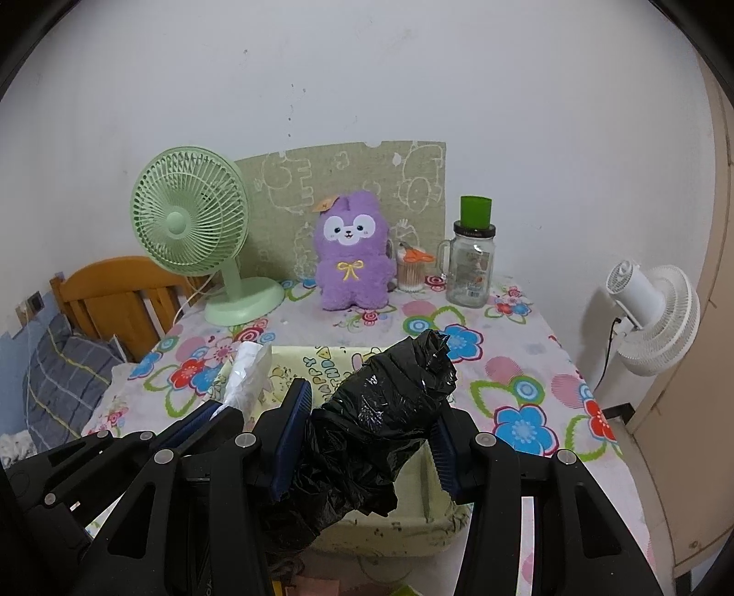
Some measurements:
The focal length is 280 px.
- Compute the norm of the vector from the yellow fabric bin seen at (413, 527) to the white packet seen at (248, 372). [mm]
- 125 mm
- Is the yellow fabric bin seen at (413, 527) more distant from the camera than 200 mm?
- no
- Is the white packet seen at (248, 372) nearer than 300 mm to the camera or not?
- yes
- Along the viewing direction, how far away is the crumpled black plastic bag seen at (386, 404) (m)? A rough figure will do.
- 0.10 m
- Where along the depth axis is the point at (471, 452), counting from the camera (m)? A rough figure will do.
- 0.07 m
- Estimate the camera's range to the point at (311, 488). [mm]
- 87 mm
